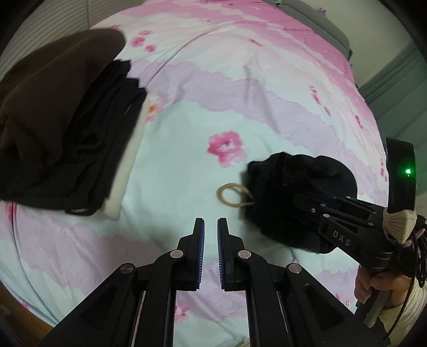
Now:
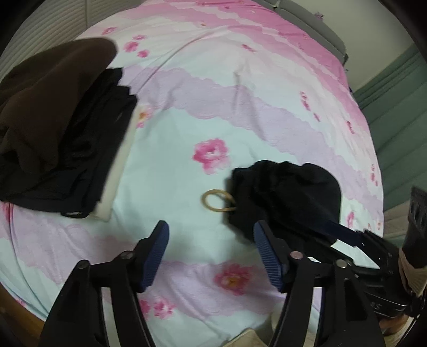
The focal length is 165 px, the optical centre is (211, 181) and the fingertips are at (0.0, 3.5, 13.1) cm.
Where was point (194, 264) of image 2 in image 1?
[210, 264]
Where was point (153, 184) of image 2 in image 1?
[166, 179]
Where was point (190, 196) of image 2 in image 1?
[205, 191]
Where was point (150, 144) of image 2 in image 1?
[161, 137]
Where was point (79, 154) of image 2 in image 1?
[86, 147]
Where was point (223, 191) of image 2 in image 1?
[239, 185]
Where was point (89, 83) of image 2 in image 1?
[96, 73]
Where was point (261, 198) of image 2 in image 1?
[278, 192]
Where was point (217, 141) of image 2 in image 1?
[231, 133]
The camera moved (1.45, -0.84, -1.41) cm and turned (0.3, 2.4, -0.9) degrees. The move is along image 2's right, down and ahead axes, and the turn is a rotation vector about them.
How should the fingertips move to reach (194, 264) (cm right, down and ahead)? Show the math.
Match in image 1: (210, 264)
Lens distortion: small
With the camera's turn undone = (210, 264) rotated by (-0.3, -2.4, 0.9) degrees = (202, 265)
Shift in x = 202 - 194 = 8 px, too small to triangulate
Estimated depth ≈ 25.0 cm
Right of the camera ≈ -2.9 cm
Down from the camera ≈ 13.9 cm
From the fingertips = (right, down, depth) - fingertips = (-2.9, 13.9, 25.0) - (0.0, 3.5, 13.1) = (-2.9, 10.4, 11.9) cm
Would closing now pinch that exact spot? no
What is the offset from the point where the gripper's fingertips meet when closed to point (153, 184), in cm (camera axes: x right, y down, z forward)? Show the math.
Match in image 1: (166, 179)
Lens distortion: small
With the camera's turn undone = (166, 179) rotated by (-0.3, -2.4, 0.9) degrees = (159, 179)
Shift in x = 159 - 153 = 6 px, too small to triangulate
Estimated depth ≈ 26.6 cm
Right of the camera ≈ -9.7 cm
Down from the camera ≈ 0.5 cm
From the fingertips = (right, down, depth) - fingertips = (-9.7, 0.5, 26.6) - (0.0, 3.5, 13.1) = (-9.7, -3.0, 13.5) cm
Would closing now pinch that exact spot? no
